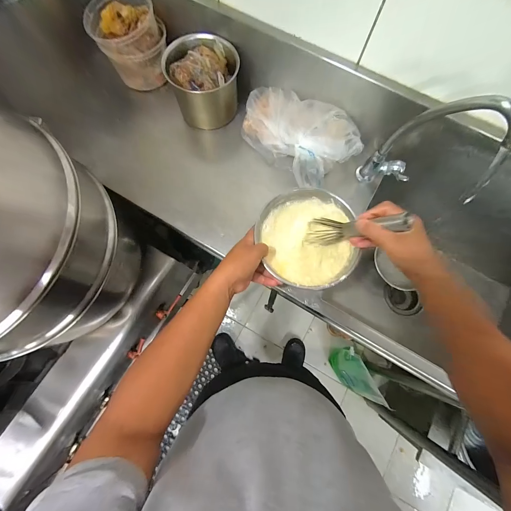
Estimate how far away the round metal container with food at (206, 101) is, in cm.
54.1
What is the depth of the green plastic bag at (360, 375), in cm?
111.8
